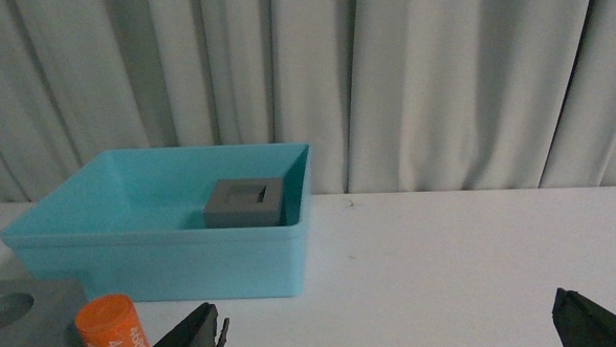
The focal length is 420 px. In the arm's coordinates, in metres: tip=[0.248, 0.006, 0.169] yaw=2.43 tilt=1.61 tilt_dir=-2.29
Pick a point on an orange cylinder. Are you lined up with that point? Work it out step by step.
Orange cylinder: pixel (108, 322)
Spot straight below the gripper: below the picture
Error right in the picture ≈ -0.204 m
Error up in the picture ≈ 0.188 m
Picture right, in the arm's axes = (cos(yaw), sin(yaw)) = (cos(2.43), sin(2.43)) = (-0.757, 0.653)
Picture up, in the arm's axes = (-sin(yaw), cos(yaw)) = (-0.653, -0.757)
Move = error right · picture right + error up · picture up = -0.204 · (-0.757, 0.653) + 0.188 · (-0.653, -0.757) = (0.032, -0.276) m
Goal = tip + move = (0.248, 0.006) + (0.032, -0.276) = (0.280, -0.270) m
Distance to move = √(0.032² + (-0.276)²) = 0.278 m
Lined up (within 0.02 m)? 0.278 ≥ 0.02, so no
